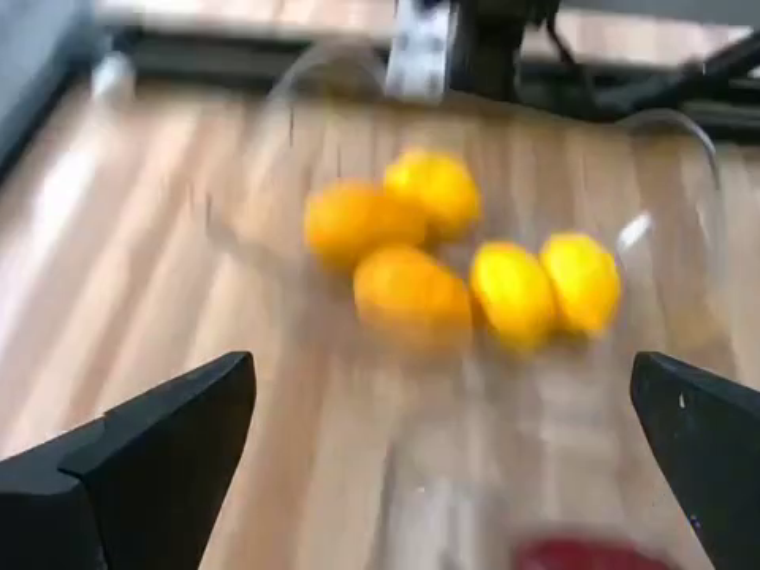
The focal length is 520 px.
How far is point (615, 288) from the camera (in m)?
0.314
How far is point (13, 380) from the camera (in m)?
0.310
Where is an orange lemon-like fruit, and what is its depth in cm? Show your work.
Location: (580, 263)
Endpoints: (569, 233), (601, 331)
Size in pixels = √((601 − 569)² + (331 − 233)²) = 103 px
Actual size ≈ 6.7 cm
Distance = focal length × actual size / size in pixels = 520 × 6.7 / 103 = 33.8 cm
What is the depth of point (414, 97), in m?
0.441
